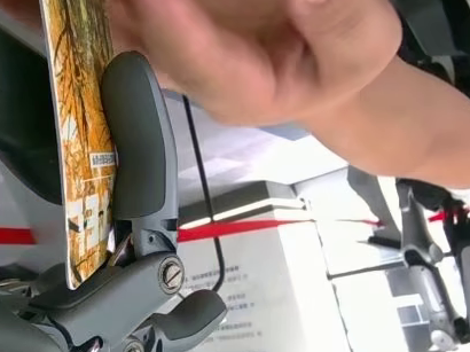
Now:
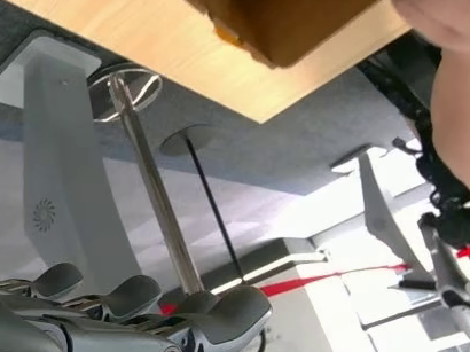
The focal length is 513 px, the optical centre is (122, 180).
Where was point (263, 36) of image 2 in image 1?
out of view
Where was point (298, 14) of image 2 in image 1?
out of view
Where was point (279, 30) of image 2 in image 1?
out of view
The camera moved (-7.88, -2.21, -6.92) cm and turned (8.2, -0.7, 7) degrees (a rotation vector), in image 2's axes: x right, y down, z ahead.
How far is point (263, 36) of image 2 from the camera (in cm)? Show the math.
In image 1: out of view, so can't triangulate
Depth by eye ≈ 31.1 cm
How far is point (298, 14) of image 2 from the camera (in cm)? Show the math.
In image 1: out of view, so can't triangulate
Depth by eye ≈ 29.5 cm
